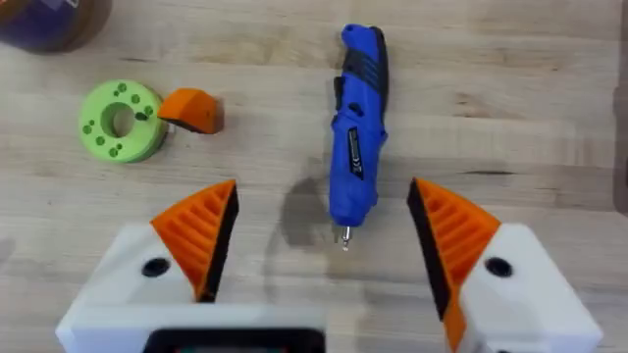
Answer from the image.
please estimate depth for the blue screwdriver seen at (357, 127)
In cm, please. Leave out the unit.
34.8

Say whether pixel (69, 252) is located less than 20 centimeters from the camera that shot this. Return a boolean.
false

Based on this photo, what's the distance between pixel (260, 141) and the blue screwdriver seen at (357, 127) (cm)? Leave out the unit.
11.1

